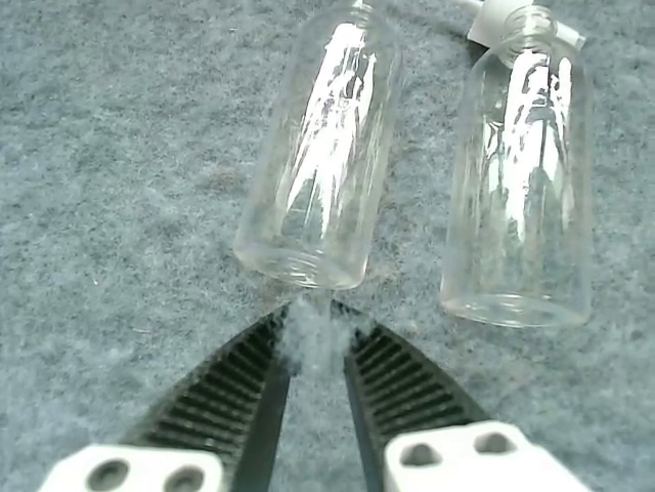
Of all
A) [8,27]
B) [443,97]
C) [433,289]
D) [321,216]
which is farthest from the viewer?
[8,27]

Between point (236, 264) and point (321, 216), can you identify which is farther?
point (236, 264)

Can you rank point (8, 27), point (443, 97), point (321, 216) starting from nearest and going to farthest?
point (321, 216), point (443, 97), point (8, 27)

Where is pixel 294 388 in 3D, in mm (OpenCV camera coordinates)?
(-11, 47, 153)

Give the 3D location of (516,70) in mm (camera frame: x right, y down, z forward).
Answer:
(62, -58, 153)

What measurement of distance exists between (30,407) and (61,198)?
3.03 inches

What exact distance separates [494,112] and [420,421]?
10.3 cm

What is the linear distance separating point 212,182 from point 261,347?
8.6 centimetres

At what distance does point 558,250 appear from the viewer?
0.446 feet

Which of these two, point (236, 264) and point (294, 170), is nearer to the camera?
point (294, 170)

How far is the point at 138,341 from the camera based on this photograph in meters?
0.161

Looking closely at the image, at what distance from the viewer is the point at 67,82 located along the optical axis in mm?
198

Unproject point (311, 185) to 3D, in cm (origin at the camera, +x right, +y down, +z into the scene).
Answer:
(-0.5, -1.9, 14.1)

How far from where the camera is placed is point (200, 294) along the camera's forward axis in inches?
6.51

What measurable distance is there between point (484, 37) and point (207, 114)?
0.115 meters

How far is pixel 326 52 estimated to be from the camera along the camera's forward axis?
15.4cm

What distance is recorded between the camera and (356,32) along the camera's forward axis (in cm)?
15.8

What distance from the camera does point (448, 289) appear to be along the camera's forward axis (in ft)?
0.460

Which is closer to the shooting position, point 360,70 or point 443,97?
point 360,70

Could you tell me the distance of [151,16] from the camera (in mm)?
207

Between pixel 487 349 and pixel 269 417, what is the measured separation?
0.276 ft

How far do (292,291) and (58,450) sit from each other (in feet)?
0.300

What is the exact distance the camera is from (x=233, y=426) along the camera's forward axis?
0.289ft
